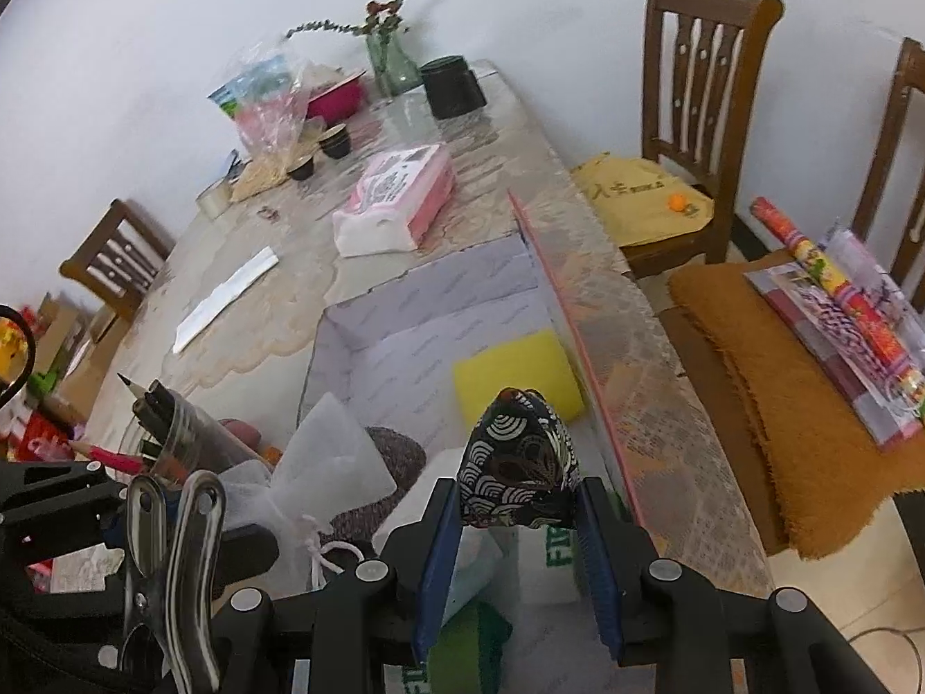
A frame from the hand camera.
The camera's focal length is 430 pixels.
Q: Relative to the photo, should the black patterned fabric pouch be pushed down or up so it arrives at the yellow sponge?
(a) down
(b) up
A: (b)
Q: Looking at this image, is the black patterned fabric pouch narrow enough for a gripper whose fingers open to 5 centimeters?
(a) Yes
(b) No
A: (a)
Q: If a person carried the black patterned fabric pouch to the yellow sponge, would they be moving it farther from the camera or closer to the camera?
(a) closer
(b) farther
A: (b)
